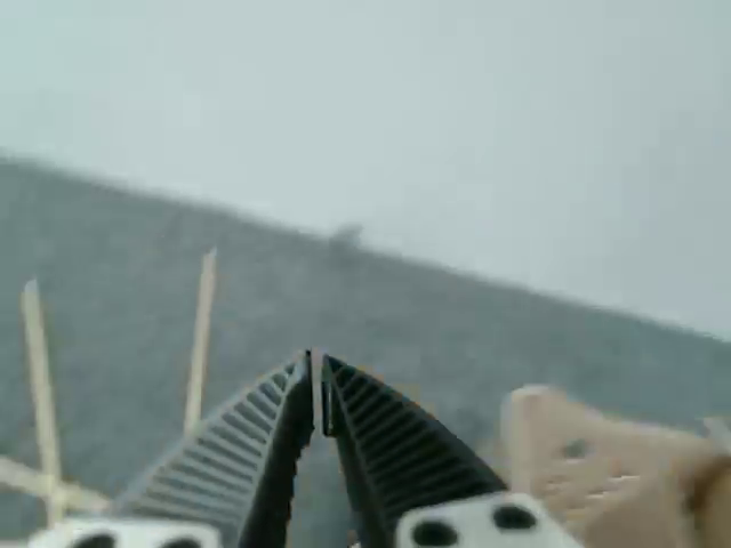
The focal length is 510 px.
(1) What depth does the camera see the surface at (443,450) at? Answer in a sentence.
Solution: Its depth is about 9.2 cm.
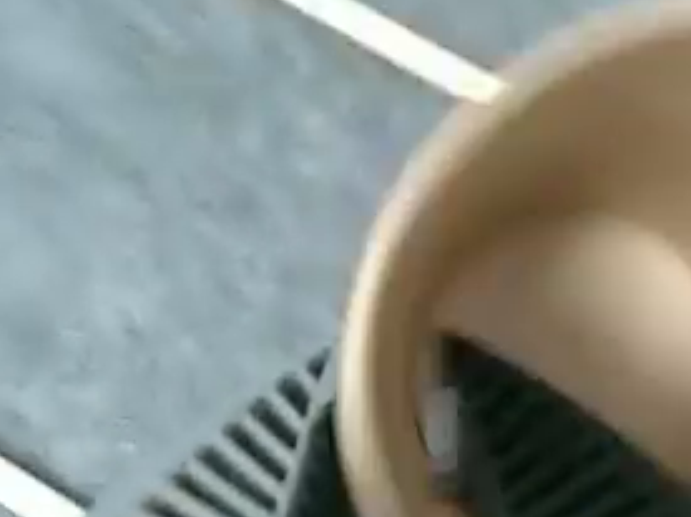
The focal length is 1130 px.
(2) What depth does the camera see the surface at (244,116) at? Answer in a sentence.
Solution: Its depth is about 18.9 cm.
